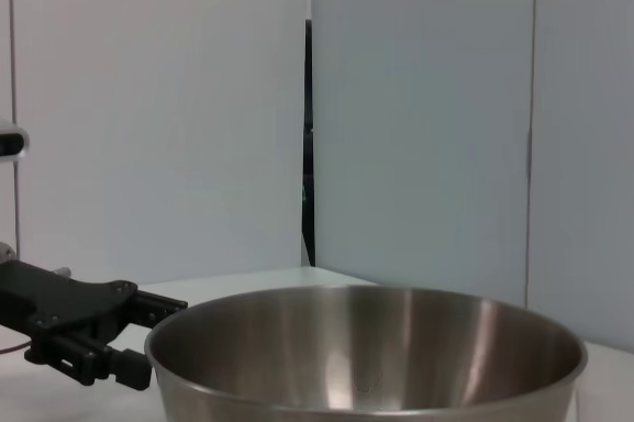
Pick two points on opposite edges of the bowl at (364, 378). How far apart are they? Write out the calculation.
Actual span ~ 19.3 cm
Opposite edges: (155, 372), (581, 372)
Span in the image = 581 - 155 = 426 px
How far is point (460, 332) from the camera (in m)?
0.43
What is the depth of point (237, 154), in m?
0.98
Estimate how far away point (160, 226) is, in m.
0.92
